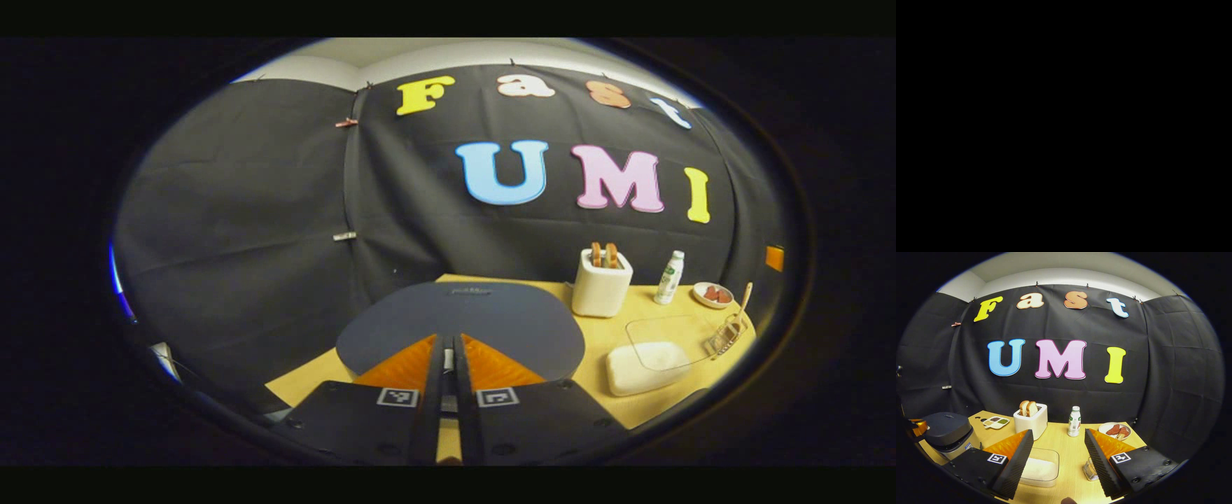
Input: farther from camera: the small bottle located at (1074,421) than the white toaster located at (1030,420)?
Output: yes
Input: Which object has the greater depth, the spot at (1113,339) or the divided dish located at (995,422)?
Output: the spot at (1113,339)
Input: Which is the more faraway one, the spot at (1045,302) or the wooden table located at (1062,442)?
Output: the spot at (1045,302)
